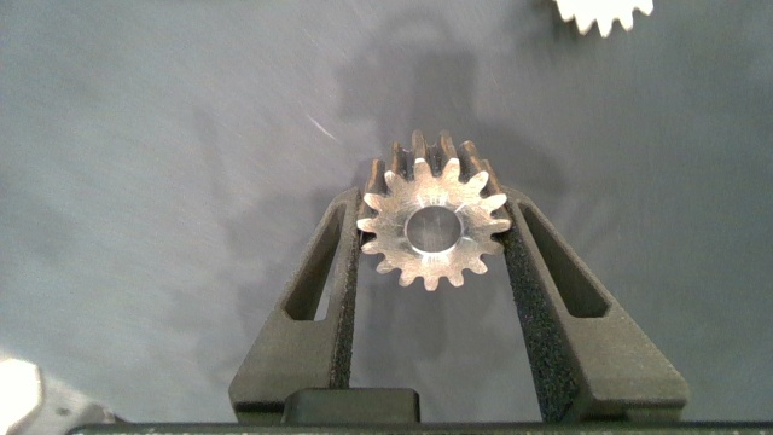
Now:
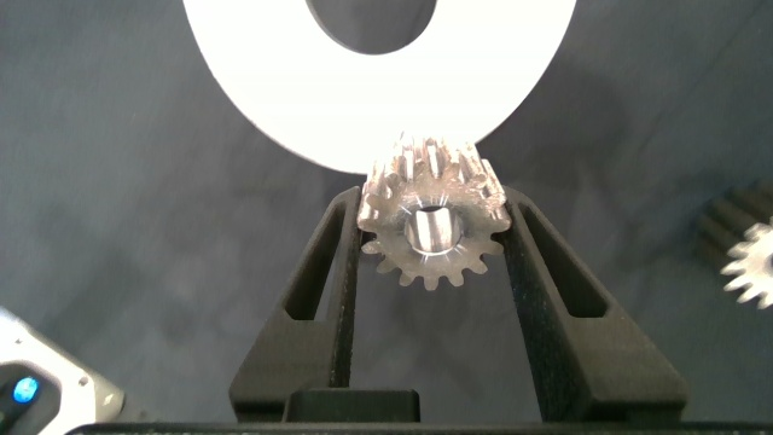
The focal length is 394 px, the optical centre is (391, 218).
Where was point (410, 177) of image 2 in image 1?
moved
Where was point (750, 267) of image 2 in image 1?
out of view
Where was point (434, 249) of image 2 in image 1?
moved
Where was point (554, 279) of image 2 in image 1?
on the gripper
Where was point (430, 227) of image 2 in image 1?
moved
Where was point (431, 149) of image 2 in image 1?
moved
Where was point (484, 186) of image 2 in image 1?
moved
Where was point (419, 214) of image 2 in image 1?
moved
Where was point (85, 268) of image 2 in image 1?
out of view
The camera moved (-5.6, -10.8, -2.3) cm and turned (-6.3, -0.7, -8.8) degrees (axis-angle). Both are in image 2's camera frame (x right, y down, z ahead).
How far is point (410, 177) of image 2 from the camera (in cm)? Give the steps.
Same point in image 1: it moved, so can't triangulate
Depth by eye ≈ 10.0 cm
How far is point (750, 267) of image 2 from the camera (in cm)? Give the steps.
Same point in image 1: out of view, so can't triangulate
Depth by eye ≈ 14.4 cm
